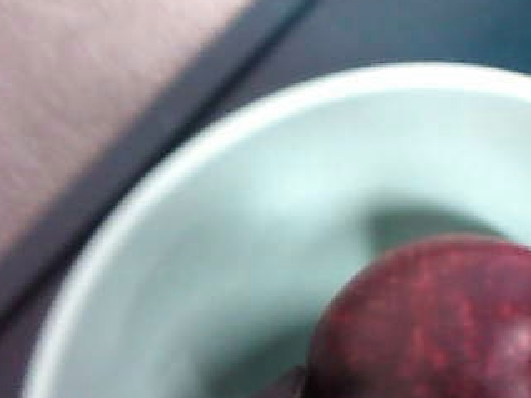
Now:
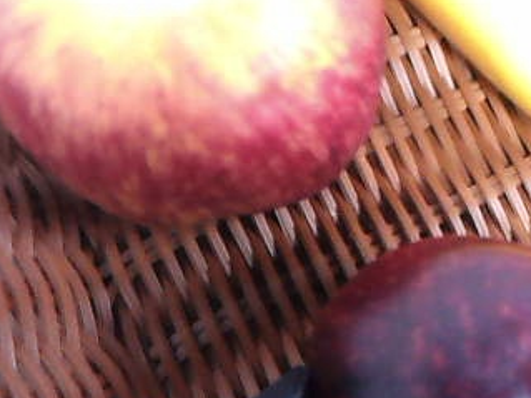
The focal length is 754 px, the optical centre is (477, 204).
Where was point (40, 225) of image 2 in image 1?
out of view
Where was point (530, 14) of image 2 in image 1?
out of view
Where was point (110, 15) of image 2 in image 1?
out of view
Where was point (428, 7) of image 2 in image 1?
out of view
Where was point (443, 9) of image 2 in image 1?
out of view
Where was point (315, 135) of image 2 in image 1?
out of view
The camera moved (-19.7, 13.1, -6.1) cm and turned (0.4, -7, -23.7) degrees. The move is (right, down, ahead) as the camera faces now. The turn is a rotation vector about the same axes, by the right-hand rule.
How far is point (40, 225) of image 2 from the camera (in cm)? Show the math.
In image 1: out of view, so can't triangulate
Estimated depth ≈ 15.9 cm
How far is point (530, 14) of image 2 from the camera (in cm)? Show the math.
In image 1: out of view, so can't triangulate
Estimated depth ≈ 15.3 cm
